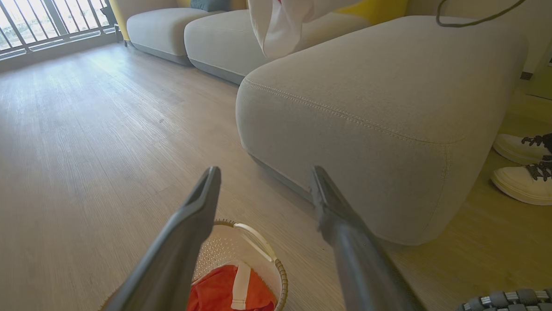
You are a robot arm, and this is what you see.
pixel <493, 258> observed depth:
55.5 cm
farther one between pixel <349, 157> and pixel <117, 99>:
pixel <117, 99>
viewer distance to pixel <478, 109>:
40.5 cm
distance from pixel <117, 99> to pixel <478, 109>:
170.5 cm
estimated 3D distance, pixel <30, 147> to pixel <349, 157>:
145.5 cm
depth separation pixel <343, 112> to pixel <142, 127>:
68.3 cm
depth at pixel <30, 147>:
103.8 cm
